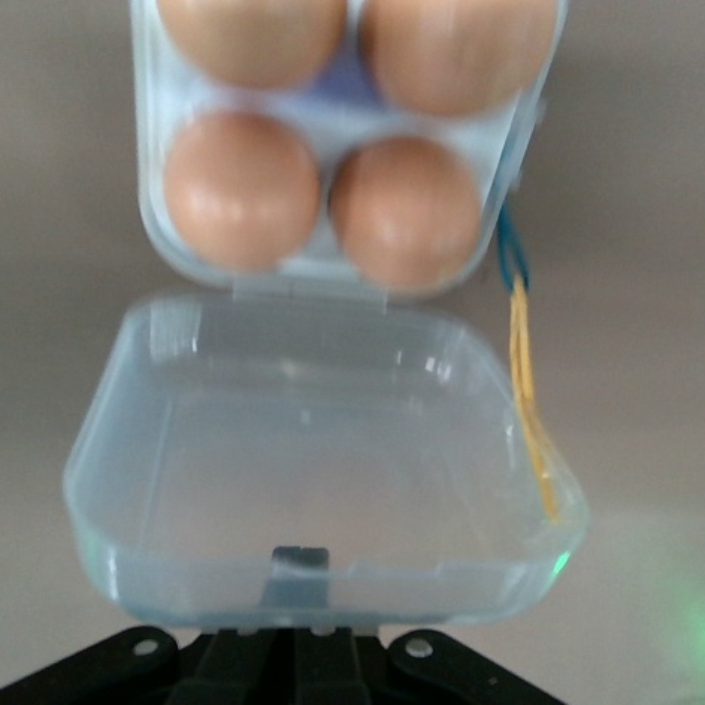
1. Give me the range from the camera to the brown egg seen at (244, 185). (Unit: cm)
I'd say 14.5 centimeters.
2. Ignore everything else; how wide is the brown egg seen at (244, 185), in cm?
About 4.0 centimeters.
